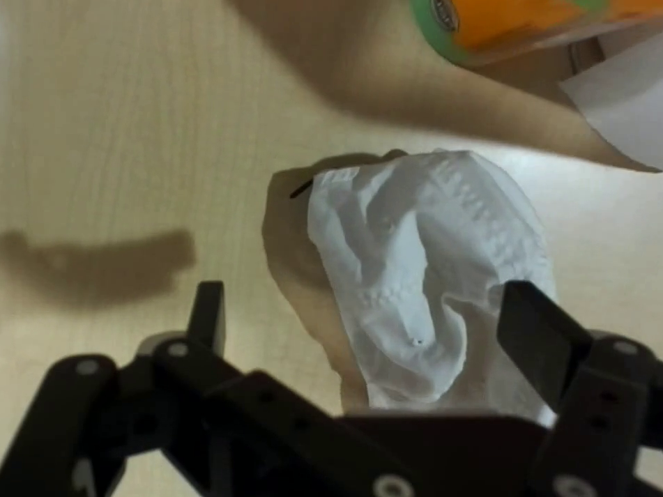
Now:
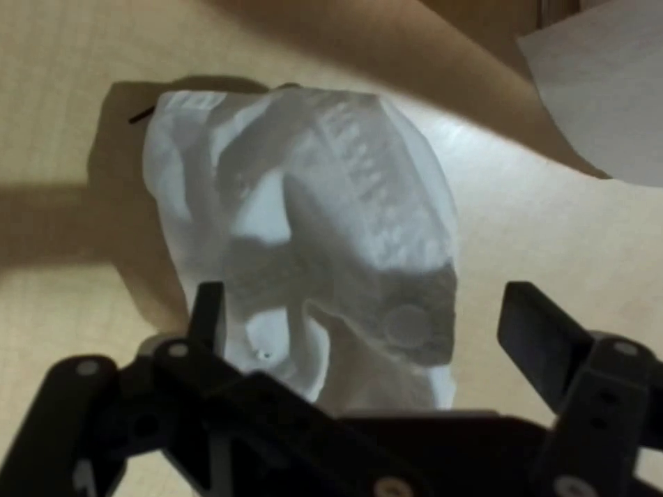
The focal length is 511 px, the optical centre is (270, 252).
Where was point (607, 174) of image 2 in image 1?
[659, 169]
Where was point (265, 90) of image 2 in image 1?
[382, 159]
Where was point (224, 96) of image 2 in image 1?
[358, 169]
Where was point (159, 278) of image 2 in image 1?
[319, 305]
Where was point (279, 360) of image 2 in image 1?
[429, 344]
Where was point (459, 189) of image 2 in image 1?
[537, 201]
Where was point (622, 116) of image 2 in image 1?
[655, 126]
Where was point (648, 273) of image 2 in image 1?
out of view
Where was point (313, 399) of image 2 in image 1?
[458, 369]
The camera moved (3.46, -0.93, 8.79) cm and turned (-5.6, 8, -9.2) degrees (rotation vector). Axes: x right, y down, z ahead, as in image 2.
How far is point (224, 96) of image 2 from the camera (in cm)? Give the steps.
Same point in image 1: (358, 169)
Lens distortion: small
With the camera's turn undone = (358, 169) rotated by (5.6, -8, 9.2) degrees = (303, 128)
Shift in x = 303 − 224 = 79 px
Pixels from centre = 303 − 270 = 33 px
Depth = (focal length × move right − pixels from centre × move ahead) / shift = (511 × 3.46 − 33 × 8.79) / 79 = (1768.06 − 290.07) / 79 = 1477.99 / 79 = 18.7 cm
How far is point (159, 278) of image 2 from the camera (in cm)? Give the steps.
Same point in image 1: (319, 305)
Lens distortion: small
With the camera's turn undone = (319, 305) rotated by (5.6, -8, 9.2) degrees = (243, 256)
Shift in x = 243 − 159 = 84 px
Pixels from centre = 243 − 270 = -27 px
Depth = (focal length × move right − pixels from centre × move ahead) / shift = (511 × 3.46 − (-27) × 8.79) / 84 = (1768.06 − (-237.33)) / 84 = 2005.39 / 84 = 23.9 cm
